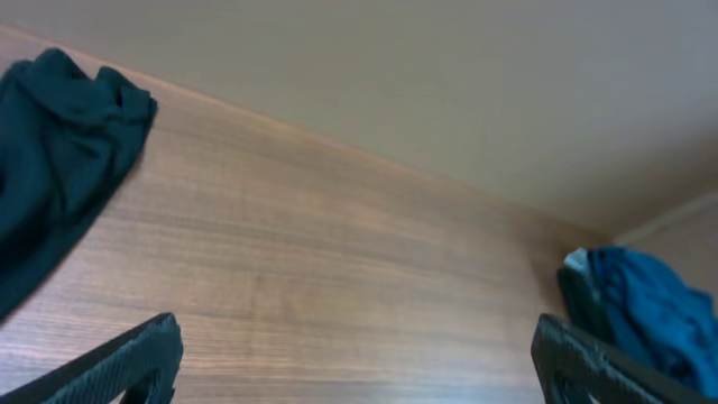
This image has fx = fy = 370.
Prompt: Which side of the fingers is the garment seen at (75, 119) on, and how far over?
Response: 27 cm left

Prompt: What advance is still needed to bring the fingertips level with the garment seen at (75, 119)?
Response: around 28 cm

